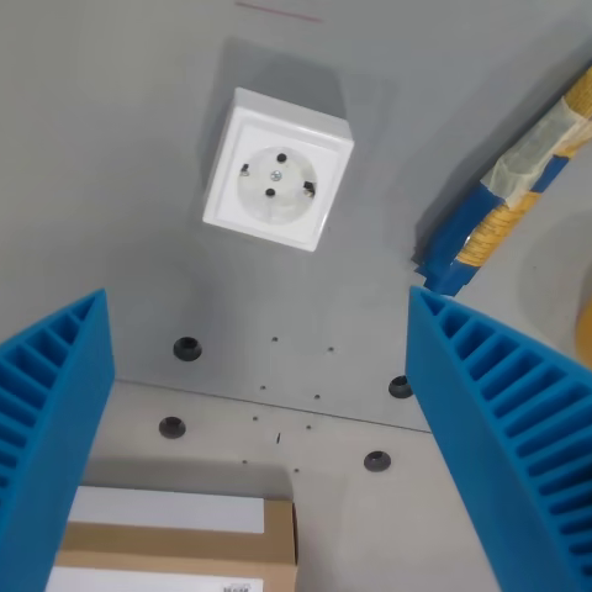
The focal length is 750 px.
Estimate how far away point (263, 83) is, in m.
0.397
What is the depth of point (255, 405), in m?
0.487
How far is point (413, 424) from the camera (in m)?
0.493
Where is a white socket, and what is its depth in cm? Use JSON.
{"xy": [284, 153], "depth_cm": 37.8}
